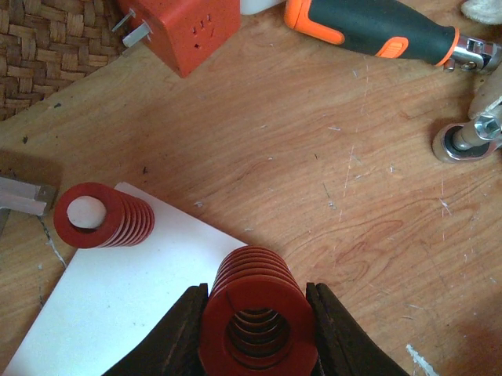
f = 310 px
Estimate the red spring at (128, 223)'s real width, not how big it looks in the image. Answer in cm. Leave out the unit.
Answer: 2.7
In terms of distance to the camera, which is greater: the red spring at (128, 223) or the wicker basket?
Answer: wicker basket
